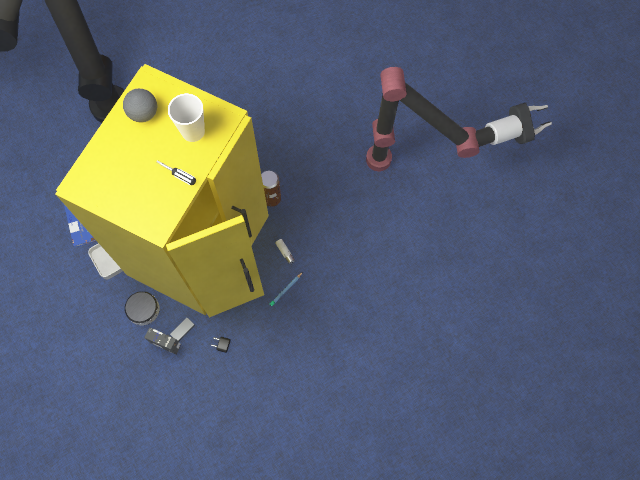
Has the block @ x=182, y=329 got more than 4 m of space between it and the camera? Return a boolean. false
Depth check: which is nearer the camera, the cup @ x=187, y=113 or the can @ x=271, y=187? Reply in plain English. It's the cup.
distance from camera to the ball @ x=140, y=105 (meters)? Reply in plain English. The depth is 1.38 m.
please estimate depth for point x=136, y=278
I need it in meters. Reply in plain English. 1.87 m.
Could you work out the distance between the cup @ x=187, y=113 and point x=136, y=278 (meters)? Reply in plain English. About 0.63 m apart.
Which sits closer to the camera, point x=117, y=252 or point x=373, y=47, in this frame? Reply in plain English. Point x=117, y=252 is nearer the lens.
